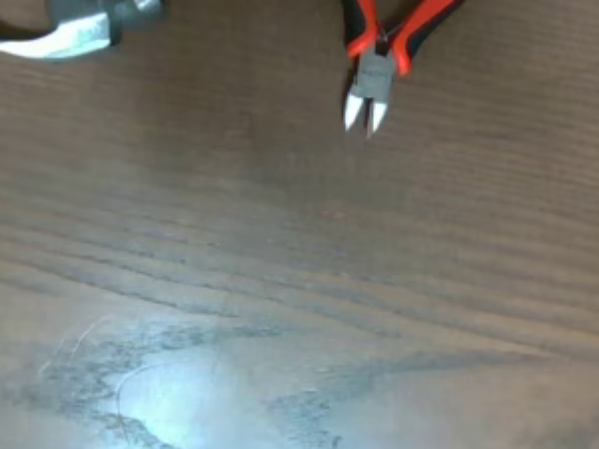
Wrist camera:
Find the distance between the spot at pixel x=184, y=284 and the camera.
A) 25 cm
B) 47 cm
Answer:
A
For this image, determine the depth of the spot at pixel x=464, y=366.
A) 13 cm
B) 26 cm
C) 50 cm
Answer:
B
How far off is the spot at pixel x=32, y=58 from whoever took this picture?
A) 43 cm
B) 24 cm
Answer:
B
please estimate depth for the spot at pixel x=190, y=54
A) 13 cm
B) 24 cm
Answer:
B
how far away is the spot at pixel x=106, y=114 from the camera in this shot
A) 11 cm
B) 112 cm
C) 24 cm
D) 52 cm
Answer:
C
